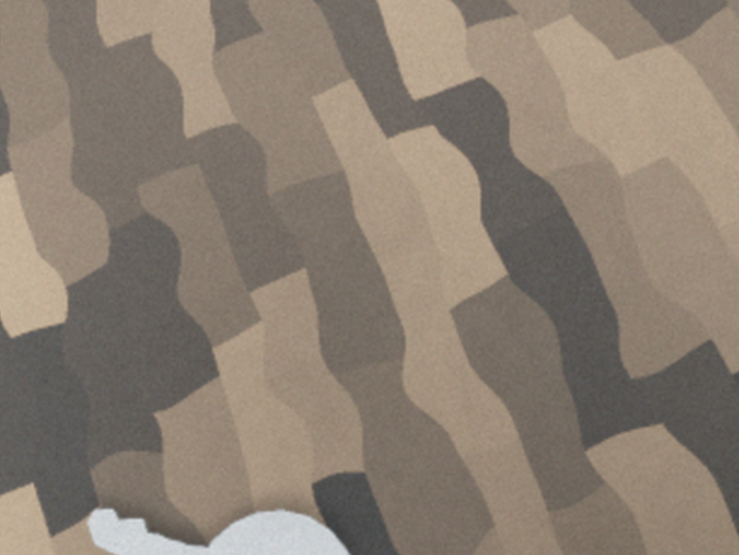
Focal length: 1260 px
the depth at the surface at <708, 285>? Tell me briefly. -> Estimated at 21.1 cm.
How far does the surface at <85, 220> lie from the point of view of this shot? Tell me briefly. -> It's about 24.1 cm away.
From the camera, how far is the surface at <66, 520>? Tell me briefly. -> Estimated at 21.7 cm.
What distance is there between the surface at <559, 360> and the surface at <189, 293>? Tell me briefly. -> Approximately 6.8 cm.
